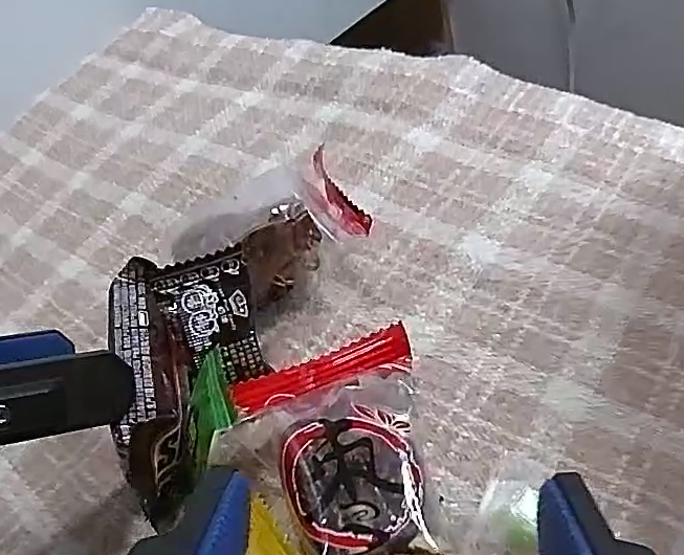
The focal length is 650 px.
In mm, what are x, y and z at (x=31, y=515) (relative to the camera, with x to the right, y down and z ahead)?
(-99, 73, 177)

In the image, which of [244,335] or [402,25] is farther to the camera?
[402,25]

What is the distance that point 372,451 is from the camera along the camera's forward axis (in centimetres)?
13.9

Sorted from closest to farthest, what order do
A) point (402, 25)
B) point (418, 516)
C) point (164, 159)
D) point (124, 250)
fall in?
point (418, 516), point (124, 250), point (164, 159), point (402, 25)

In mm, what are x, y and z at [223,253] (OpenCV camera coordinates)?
(-34, -7, 185)

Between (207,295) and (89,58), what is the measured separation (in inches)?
10.54

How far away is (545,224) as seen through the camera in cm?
20.6

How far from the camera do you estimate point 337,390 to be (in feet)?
0.536

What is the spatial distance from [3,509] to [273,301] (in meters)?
0.115

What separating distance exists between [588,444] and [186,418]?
10.5 cm

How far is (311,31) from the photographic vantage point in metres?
0.556

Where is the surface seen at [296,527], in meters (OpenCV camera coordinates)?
(-0.011, 0.055, 0.135)

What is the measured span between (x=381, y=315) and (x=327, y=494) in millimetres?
75

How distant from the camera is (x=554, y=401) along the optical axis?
16.5cm

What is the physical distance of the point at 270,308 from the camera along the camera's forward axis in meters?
0.209

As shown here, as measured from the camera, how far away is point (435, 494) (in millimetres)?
149

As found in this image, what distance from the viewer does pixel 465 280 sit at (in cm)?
19.9

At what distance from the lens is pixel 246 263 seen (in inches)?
7.35

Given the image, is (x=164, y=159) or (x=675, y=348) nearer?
(x=675, y=348)

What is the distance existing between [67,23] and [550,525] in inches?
16.06

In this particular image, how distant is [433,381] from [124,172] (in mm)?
180

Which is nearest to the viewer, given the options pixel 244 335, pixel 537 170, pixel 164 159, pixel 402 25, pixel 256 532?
pixel 256 532
